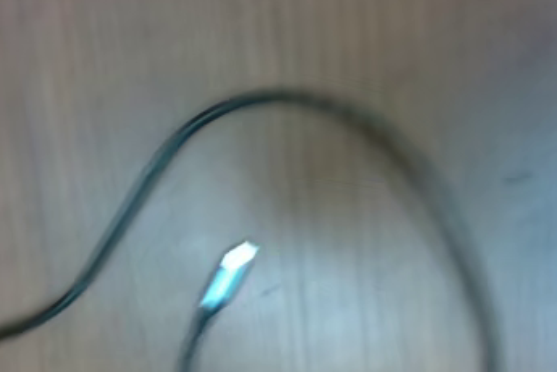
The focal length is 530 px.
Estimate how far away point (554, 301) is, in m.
0.23
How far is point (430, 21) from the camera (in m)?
0.20
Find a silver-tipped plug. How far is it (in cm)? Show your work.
Pixel: (236, 261)
Opposite edges: (209, 311), (246, 241)
Span in pixels = sqrt((246 - 209)**2 + (311 - 241)**2) = 79 px
Physical span ~ 3.7 cm
Depth = focal length * physical span / span in pixels = 530 * 3.7 / 79 = 24.8 cm
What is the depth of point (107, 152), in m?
0.23
